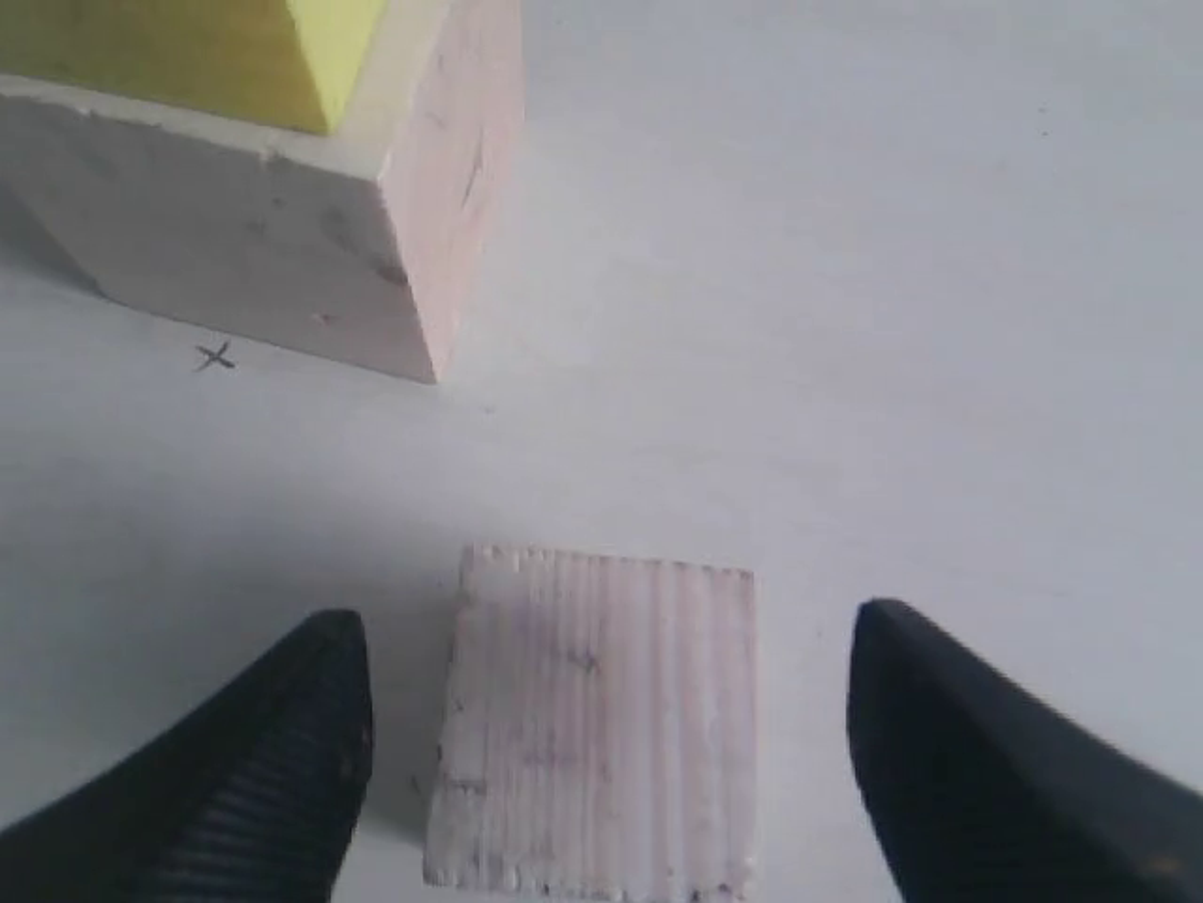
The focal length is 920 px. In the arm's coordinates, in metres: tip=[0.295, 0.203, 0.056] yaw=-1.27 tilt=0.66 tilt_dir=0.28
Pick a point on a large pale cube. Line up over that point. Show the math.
Large pale cube: at (331, 245)
Spot straight below the gripper: (600, 682)
Error right in the picture ~ -0.048 m
Error up in the picture ~ 0.075 m
Picture right, in the arm's axes = (cos(yaw), sin(yaw)) = (cos(-1.27), sin(-1.27)) = (0.296, -0.955)
Picture up, in the arm's axes = (-sin(yaw), cos(yaw)) = (0.955, 0.296)
Move = error right * picture right + error up * picture up = -0.048 * (0.296, -0.955) + 0.075 * (0.955, 0.296) = (0.057, 0.068) m
New position = tip + move = (0.295, 0.203) + (0.057, 0.068) = (0.352, 0.271) m
Distance to move = sqrt(0.057**2 + 0.068**2) = 0.089 m
Already lined up (within 0.02 m)? 0.089 >= 0.02, so no
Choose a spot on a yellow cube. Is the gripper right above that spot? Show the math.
Yellow cube: at (260, 61)
Spot straight below the gripper: (600, 682)
Error right in the picture ~ -0.051 m
Error up in the picture ~ 0.083 m
Picture right, in the arm's axes = (cos(yaw), sin(yaw)) = (cos(-1.27), sin(-1.27)) = (0.296, -0.955)
Picture up, in the arm's axes = (-sin(yaw), cos(yaw)) = (0.955, 0.296)
Move = error right * picture right + error up * picture up = -0.051 * (0.296, -0.955) + 0.083 * (0.955, 0.296) = (0.064, 0.073) m
New position = tip + move = (0.295, 0.203) + (0.064, 0.073) = (0.359, 0.276) m
Distance to move = sqrt(0.064**2 + 0.073**2) = 0.097 m
Lined up (within 0.02 m)? 0.097 >= 0.02, so no
